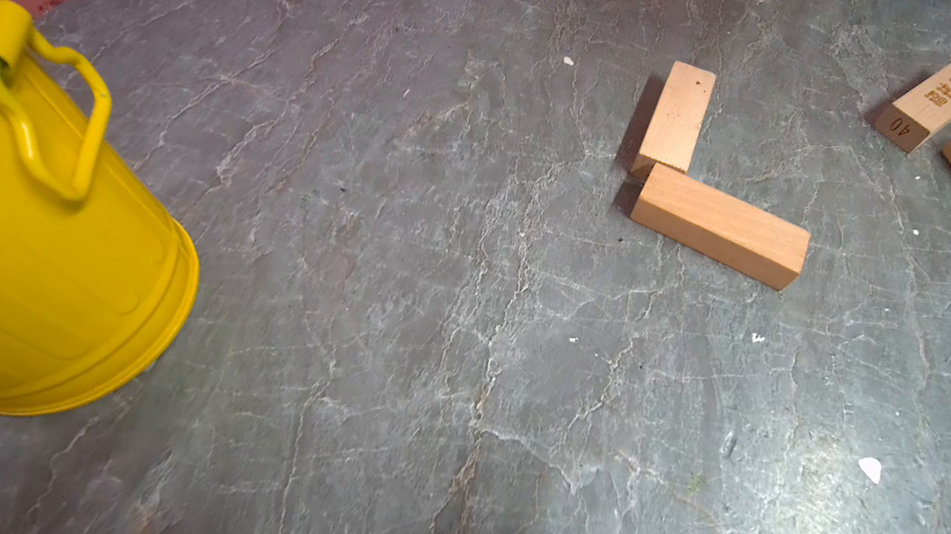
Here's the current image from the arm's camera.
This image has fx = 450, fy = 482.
Query: In the real world, how wide is the block near (688, 210)? Answer in a sentence.
Result: In reality, the block near (688, 210) is 2.8cm wide.
Query: length the block near (688, 210) please
Answer in a sentence.
Result: The length of the block near (688, 210) is about 7.6cm.
Query: Report the depth value at the block near (688, 210). Answer in a sentence.
Result: Relative to the camera, the block near (688, 210) sits at a depth of 20.6cm.
